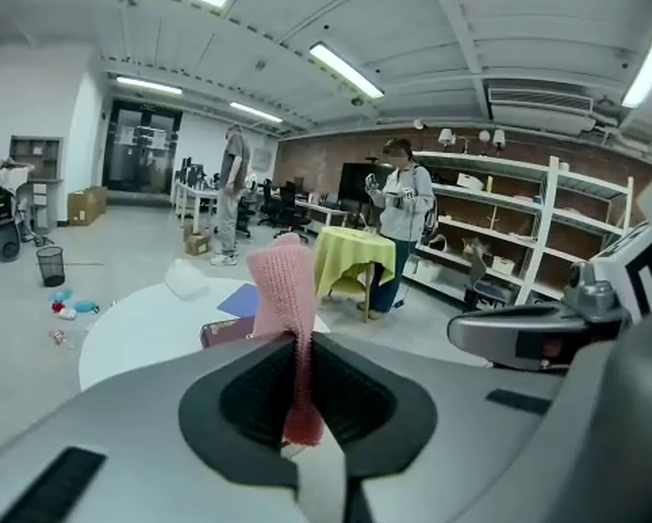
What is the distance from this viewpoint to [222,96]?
2962 millimetres

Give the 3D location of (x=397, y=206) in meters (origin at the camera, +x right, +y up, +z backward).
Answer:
(0.594, 0.440, -1.625)

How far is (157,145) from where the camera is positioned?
11.299ft

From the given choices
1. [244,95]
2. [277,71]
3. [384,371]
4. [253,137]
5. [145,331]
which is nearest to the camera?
[384,371]

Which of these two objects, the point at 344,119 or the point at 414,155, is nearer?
the point at 414,155

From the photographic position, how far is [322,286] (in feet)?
4.993

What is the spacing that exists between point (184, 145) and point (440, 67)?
17.698ft

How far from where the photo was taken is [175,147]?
12.221 feet

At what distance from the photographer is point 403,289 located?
266.4cm

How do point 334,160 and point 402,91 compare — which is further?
point 334,160

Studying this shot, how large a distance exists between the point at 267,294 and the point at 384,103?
4167mm

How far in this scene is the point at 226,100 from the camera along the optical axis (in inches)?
130.80

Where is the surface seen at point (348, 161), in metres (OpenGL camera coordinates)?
(0.505, 2.060, -3.963)

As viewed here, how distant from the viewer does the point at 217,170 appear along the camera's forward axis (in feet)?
14.895

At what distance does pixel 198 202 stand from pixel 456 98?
393.9 centimetres

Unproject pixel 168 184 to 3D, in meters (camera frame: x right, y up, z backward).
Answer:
(-3.950, 1.841, -4.008)

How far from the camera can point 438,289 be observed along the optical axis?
2.570 m

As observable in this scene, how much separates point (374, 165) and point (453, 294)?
2346 mm

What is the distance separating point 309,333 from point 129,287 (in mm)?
1976

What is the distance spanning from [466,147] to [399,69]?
52.98 inches

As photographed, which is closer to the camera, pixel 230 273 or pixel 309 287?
pixel 309 287

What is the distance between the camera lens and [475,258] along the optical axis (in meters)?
1.990

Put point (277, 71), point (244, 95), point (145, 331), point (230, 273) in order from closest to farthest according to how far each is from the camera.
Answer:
point (145, 331) < point (230, 273) < point (277, 71) < point (244, 95)
